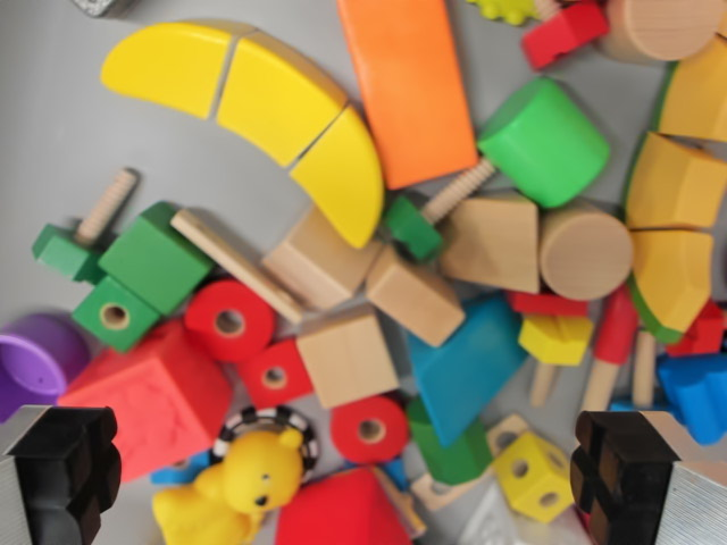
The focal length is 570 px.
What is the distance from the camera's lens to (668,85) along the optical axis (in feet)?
0.904

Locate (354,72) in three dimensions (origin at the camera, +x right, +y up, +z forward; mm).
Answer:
(-8, 97, 277)

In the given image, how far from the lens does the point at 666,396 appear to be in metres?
0.328

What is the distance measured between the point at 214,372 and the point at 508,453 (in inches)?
6.88

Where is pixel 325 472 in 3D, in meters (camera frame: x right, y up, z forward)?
(-0.028, -0.121, 0.352)

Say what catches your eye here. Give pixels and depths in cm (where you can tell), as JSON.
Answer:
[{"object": "yellow bear", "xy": [259, 477], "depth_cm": 30.9}, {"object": "bin", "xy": [46, 170], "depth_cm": 29.1}, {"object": "black-and-white striped ring", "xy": [269, 419]}]

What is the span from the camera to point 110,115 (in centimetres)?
28.3

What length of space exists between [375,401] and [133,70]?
206mm

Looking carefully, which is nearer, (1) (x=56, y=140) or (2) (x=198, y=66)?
(2) (x=198, y=66)

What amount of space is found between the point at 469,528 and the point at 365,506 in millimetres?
90

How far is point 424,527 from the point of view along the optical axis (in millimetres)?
334

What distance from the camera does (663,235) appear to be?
26.3 cm

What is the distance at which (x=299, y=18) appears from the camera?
271 mm

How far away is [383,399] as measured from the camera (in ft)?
1.065

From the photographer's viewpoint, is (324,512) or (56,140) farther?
(324,512)

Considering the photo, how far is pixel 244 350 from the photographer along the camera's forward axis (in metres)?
0.310

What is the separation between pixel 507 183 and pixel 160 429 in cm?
21.1

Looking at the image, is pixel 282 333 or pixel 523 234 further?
pixel 282 333
